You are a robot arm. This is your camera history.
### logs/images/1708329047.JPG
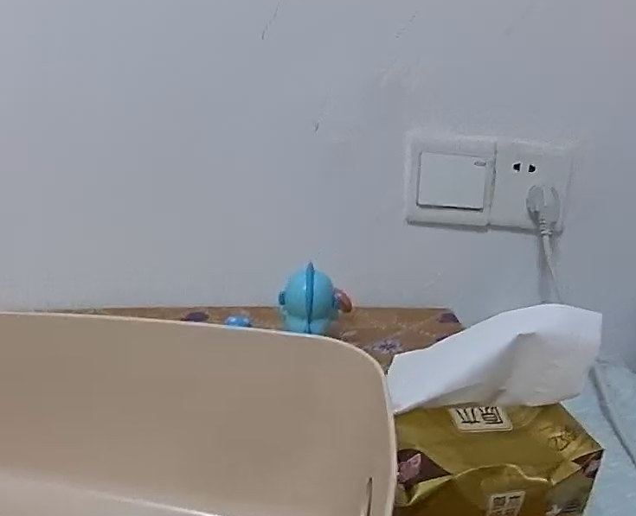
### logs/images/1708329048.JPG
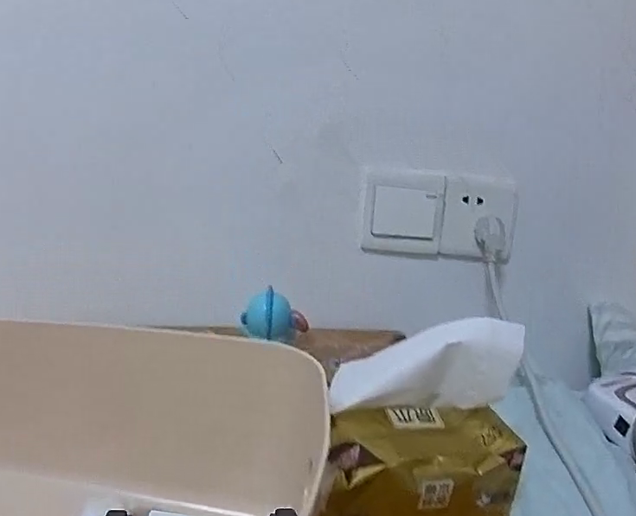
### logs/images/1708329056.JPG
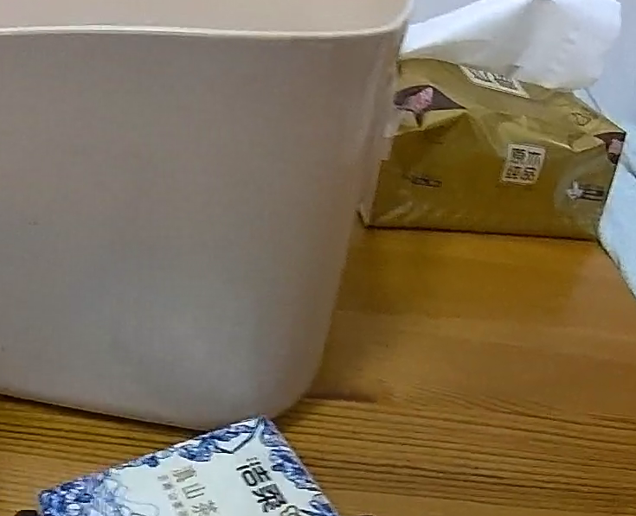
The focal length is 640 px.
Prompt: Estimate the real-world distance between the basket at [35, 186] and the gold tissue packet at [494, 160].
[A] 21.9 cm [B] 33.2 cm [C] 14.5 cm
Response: A

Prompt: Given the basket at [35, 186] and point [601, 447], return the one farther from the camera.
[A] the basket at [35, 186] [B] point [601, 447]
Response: B

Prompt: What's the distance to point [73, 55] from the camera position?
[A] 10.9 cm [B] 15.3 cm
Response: A

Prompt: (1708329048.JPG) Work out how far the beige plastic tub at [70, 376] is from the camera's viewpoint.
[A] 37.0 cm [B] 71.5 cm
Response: A

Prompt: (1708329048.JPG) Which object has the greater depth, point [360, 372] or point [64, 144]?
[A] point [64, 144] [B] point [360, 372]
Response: A

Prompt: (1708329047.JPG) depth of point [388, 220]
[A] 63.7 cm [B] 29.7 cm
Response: A

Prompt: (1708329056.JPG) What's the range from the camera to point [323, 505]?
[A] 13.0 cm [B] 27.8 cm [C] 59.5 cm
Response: A

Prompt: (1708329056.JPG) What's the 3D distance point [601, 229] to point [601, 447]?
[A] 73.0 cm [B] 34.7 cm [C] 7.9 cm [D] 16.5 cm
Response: D

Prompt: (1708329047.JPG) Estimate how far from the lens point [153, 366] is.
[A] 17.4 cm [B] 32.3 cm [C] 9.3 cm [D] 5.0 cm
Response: B

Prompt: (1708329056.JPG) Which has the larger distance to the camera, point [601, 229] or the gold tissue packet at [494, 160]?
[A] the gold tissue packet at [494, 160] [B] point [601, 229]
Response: B

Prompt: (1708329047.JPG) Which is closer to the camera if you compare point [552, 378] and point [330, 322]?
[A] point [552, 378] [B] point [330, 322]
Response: A

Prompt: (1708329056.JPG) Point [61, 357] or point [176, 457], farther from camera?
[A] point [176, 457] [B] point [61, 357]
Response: B

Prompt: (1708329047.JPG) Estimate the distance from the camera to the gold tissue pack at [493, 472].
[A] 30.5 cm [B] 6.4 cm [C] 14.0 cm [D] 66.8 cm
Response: A

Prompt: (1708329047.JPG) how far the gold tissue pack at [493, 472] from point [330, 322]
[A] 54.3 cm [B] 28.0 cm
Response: B

